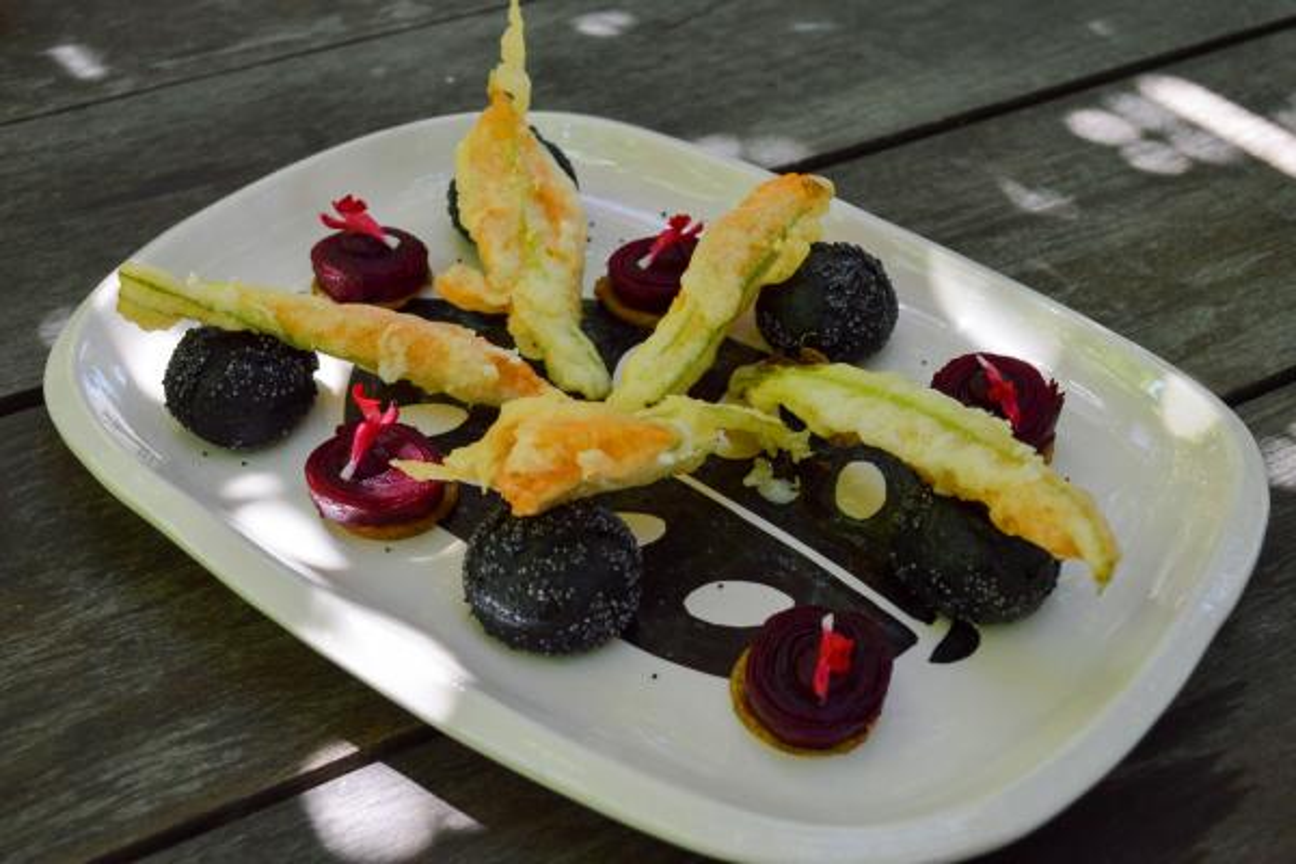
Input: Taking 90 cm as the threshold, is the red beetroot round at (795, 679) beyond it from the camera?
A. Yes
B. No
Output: B.
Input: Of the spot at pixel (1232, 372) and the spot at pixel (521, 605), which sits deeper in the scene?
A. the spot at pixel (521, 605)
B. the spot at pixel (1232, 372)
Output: B.
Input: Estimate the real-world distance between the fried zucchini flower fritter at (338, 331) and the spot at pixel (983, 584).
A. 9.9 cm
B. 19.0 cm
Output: B.
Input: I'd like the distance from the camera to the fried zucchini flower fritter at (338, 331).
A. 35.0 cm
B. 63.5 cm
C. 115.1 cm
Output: B.
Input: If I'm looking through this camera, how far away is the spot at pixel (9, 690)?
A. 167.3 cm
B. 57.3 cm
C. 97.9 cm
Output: B.
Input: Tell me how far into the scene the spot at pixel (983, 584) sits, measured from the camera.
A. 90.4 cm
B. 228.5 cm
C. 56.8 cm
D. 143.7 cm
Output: C.
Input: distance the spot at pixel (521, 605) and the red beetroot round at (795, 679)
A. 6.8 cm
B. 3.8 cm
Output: A.
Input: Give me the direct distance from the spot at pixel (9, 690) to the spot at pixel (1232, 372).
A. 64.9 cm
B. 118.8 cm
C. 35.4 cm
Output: C.
